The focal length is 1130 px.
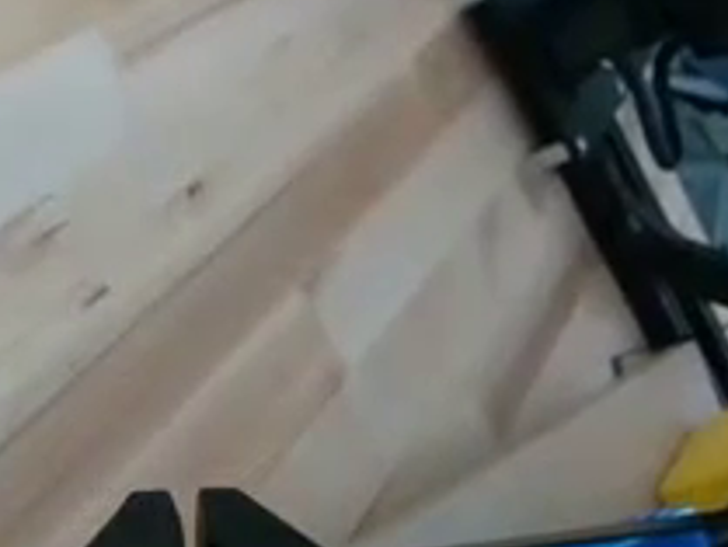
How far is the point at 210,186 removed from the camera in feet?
1.48

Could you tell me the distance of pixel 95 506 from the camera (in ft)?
1.13

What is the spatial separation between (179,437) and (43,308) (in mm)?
69

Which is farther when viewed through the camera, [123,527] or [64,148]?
[64,148]

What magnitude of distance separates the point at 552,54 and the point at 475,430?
26.0cm

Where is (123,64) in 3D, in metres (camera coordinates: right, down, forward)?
(-0.092, -0.080, 0.428)

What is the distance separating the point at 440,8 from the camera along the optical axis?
677 mm

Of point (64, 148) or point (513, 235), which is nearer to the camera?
point (64, 148)

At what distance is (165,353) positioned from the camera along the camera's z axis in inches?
15.57

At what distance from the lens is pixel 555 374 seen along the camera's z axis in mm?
644

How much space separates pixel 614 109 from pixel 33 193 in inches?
18.20

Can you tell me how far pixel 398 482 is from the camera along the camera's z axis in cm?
49.1

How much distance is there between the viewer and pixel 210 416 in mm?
406

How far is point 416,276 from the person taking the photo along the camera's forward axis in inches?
21.93

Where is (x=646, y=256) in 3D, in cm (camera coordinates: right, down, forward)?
(16.4, -0.9, 75.0)

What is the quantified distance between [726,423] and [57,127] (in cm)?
38.9

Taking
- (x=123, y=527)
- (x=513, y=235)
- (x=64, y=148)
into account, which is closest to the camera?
(x=123, y=527)

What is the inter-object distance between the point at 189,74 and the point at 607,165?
348mm

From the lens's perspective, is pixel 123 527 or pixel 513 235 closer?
pixel 123 527

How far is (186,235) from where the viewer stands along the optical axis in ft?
1.40

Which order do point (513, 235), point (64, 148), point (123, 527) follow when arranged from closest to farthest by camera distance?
1. point (123, 527)
2. point (64, 148)
3. point (513, 235)

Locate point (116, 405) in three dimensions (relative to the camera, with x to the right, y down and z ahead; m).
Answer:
(-0.082, 0.044, 0.367)

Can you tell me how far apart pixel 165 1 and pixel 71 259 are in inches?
5.54
